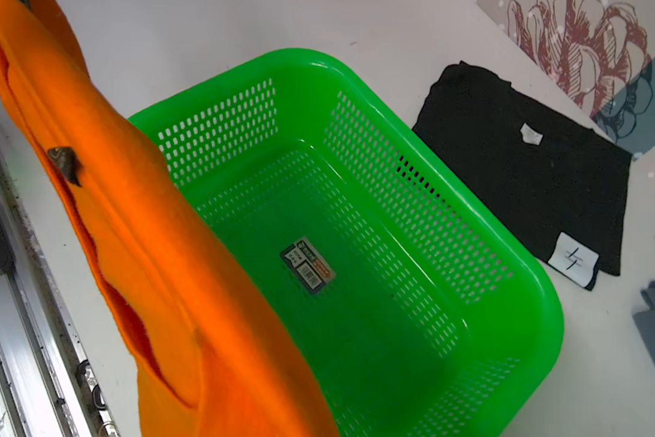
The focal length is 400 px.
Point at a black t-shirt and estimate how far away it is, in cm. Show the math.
Location: (551, 185)
Endpoints: (421, 110), (622, 227)
Size in the image = √((622 - 421)² + (227 - 110)²) = 233 px
Actual size ≈ 29.9 cm
Distance from the camera = focal length · actual size / size in the image = 400 · 29.9 / 233 = 51.3 cm
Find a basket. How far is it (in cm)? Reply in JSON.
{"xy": [411, 298], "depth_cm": 42.9}
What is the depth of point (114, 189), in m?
0.092
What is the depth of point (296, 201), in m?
0.454
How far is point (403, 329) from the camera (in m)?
0.414
